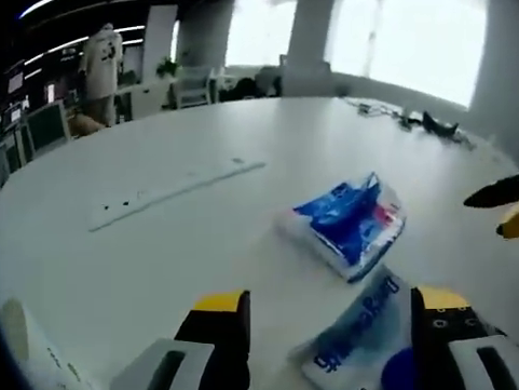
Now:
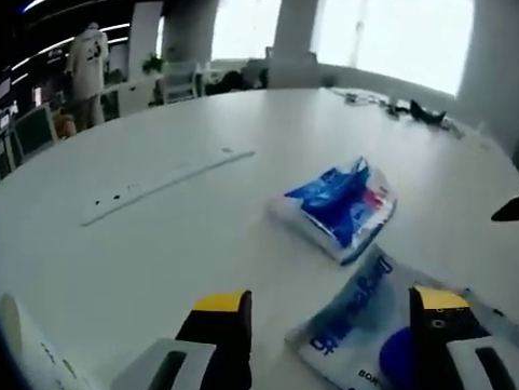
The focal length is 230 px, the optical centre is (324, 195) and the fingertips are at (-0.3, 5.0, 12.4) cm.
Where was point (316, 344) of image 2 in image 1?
[320, 362]
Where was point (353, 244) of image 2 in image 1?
[361, 262]
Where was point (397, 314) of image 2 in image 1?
[401, 334]
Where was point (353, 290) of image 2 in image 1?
[358, 310]
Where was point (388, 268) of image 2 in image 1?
[395, 288]
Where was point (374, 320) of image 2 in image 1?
[378, 340]
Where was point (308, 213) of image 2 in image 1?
[316, 231]
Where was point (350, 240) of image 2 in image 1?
[358, 258]
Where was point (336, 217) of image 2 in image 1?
[344, 234]
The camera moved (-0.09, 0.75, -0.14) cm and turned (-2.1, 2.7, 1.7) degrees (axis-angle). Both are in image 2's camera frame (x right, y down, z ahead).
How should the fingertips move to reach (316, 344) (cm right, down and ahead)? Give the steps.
Same point in image 1: (320, 362)
Lens distortion: too large to triangulate
Estimated depth ~ 11.9 cm
Right of the camera ~ -0.4 cm
Down from the camera ~ 9.1 cm
From the fingertips = (right, down, depth) - fingertips = (-0.4, 9.1, 11.9) - (-0.3, 5.0, 12.4) = (-0.1, 4.1, -0.5) cm
Between the fingers? no
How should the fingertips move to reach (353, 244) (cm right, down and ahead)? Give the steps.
Same point in image 1: (361, 262)
Lens distortion: small
Without the rotation = (361, 262) rotated by (2.1, -2.7, -1.7) degrees = (351, 252)
Shift in y = 252 - 244 = 8 px, too small to triangulate
Estimated depth ~ 20.8 cm
Right of the camera ~ 2.7 cm
Down from the camera ~ 4.6 cm
From the fingertips = (right, down, depth) - fingertips = (2.7, 4.6, 20.8) - (-0.3, 5.0, 12.4) = (3.0, -0.4, 8.4) cm
Between the fingers? no
